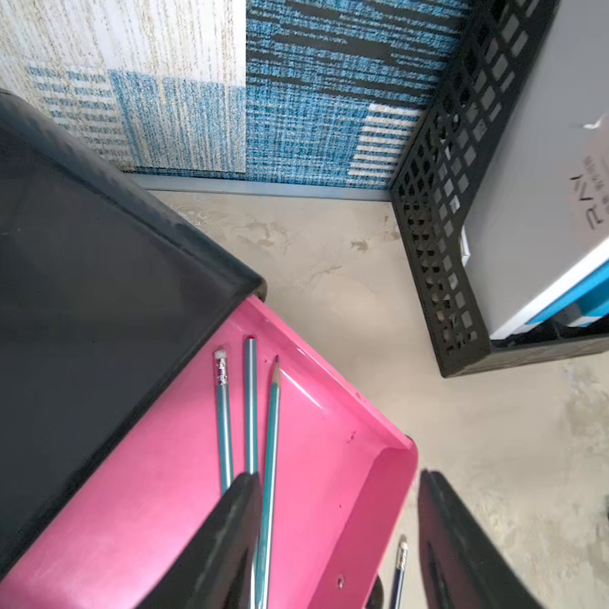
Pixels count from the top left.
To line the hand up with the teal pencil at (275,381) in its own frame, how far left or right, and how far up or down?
43 mm left, then 51 mm down.
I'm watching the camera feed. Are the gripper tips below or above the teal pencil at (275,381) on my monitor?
Below.
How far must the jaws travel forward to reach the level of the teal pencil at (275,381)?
Roughly 104 mm.
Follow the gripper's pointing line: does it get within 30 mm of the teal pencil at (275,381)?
No
